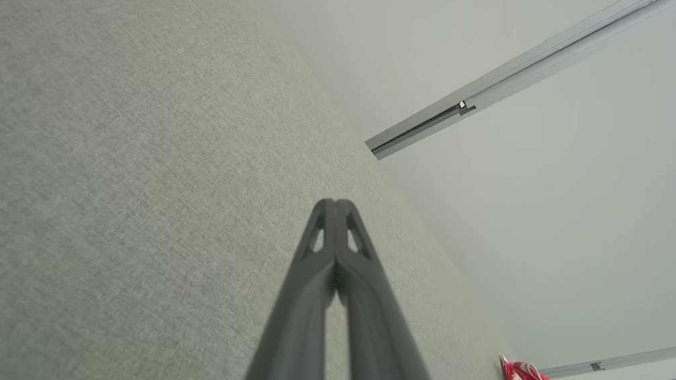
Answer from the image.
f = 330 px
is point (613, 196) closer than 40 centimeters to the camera no
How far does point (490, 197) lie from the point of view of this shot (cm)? 83.0 centimeters
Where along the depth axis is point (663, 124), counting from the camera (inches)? 25.6 inches
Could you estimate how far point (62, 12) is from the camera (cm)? 18.1 centimeters
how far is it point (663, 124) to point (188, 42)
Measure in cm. 88.9 centimeters
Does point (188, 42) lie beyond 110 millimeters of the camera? yes
